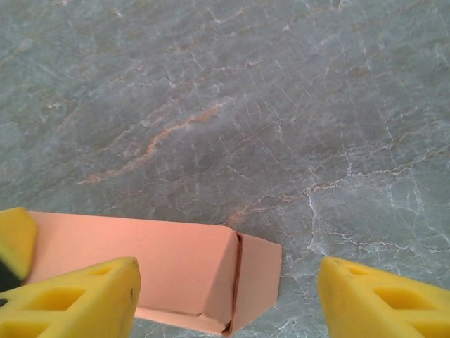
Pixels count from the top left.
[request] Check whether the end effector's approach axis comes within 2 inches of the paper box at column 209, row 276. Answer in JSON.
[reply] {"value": true}
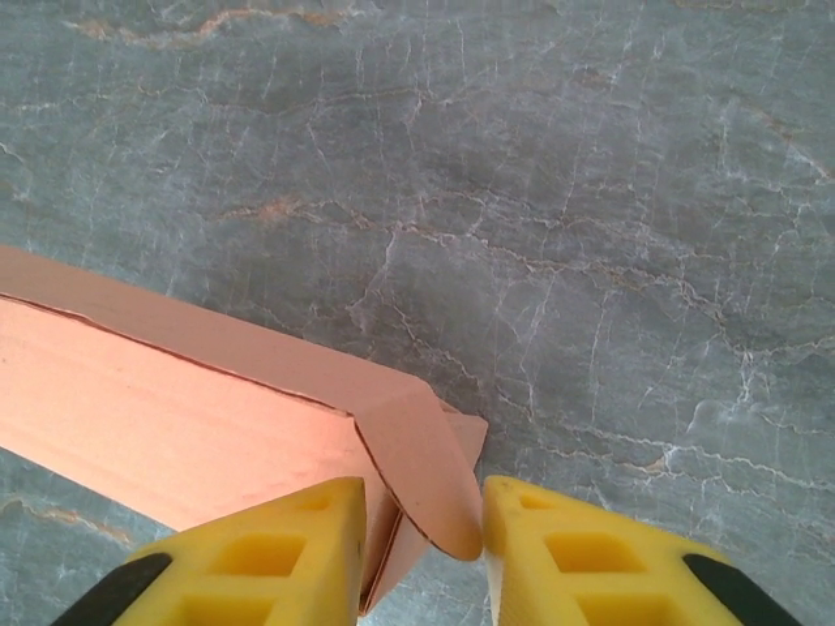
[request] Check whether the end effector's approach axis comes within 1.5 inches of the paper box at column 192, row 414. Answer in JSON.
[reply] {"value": false}
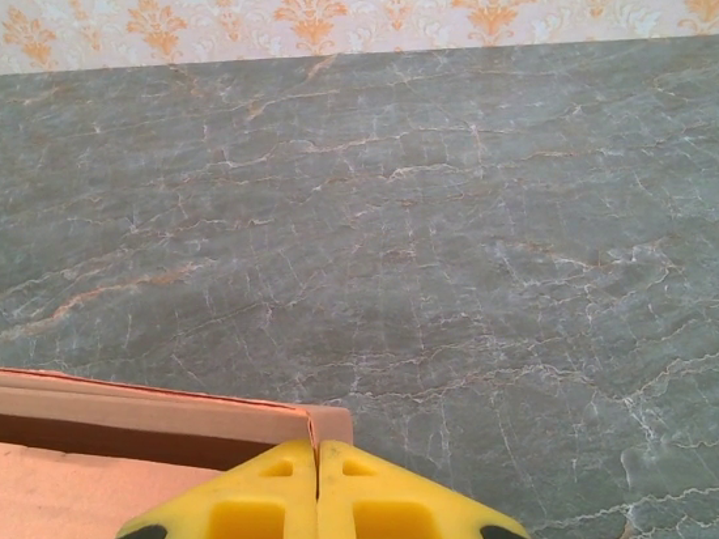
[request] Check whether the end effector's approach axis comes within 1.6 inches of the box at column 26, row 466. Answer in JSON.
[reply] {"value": false}
